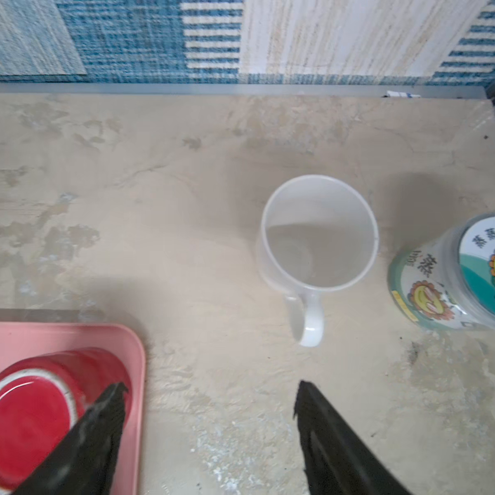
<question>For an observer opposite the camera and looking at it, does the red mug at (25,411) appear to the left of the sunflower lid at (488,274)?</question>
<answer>No</answer>
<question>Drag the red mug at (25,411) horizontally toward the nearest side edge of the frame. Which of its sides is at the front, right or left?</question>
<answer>Left</answer>
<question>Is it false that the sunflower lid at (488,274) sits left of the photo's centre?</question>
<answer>Yes</answer>
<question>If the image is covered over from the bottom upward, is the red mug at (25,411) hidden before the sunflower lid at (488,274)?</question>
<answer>Yes</answer>
